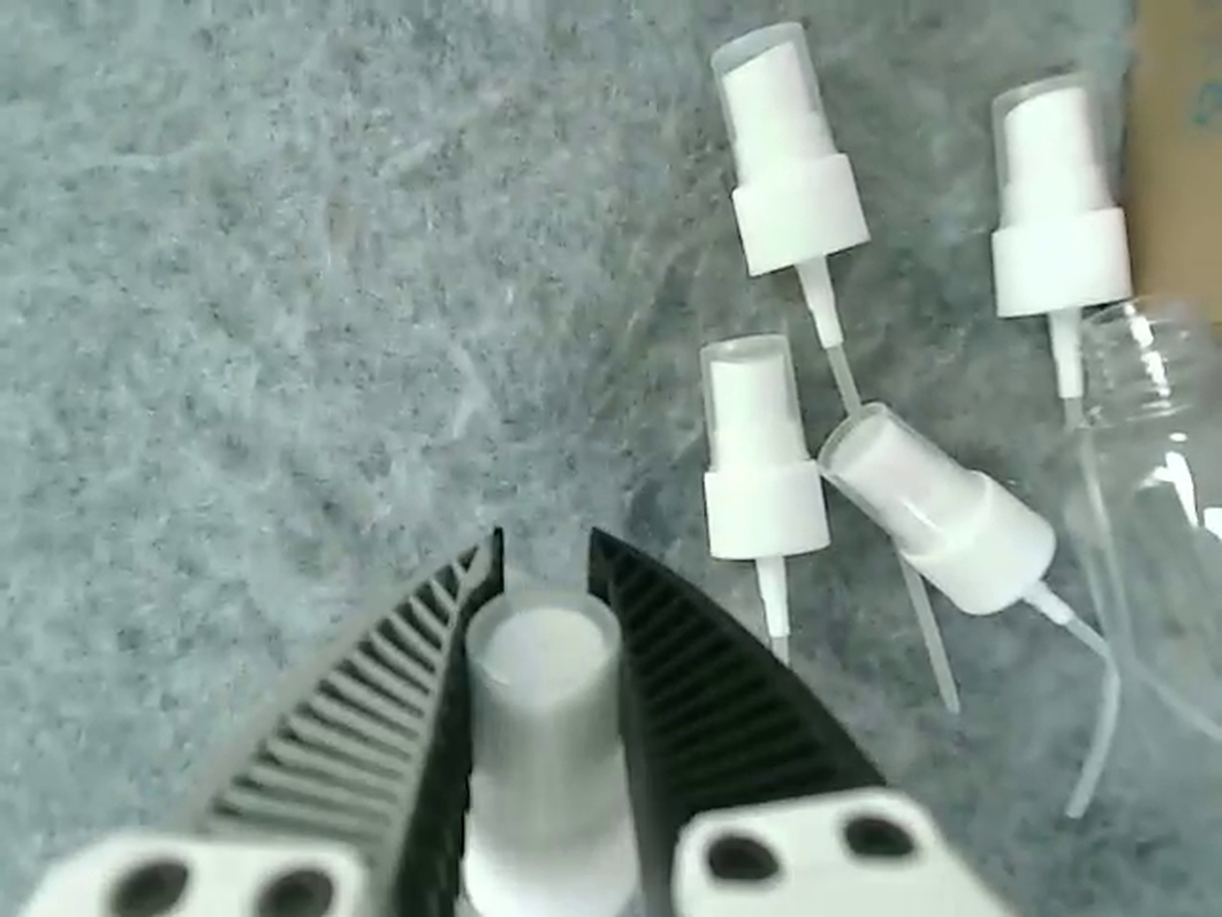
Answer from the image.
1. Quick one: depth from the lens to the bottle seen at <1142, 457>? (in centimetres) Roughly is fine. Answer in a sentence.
The depth of the bottle seen at <1142, 457> is 17 centimetres.
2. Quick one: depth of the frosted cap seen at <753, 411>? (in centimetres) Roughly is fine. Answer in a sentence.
The depth of the frosted cap seen at <753, 411> is 16 centimetres.
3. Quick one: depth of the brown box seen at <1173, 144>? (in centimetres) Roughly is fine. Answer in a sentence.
The depth of the brown box seen at <1173, 144> is 16 centimetres.
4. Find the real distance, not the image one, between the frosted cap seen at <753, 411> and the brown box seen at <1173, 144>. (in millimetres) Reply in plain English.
Straight-line distance, the frosted cap seen at <753, 411> to the brown box seen at <1173, 144>: 90 millimetres.
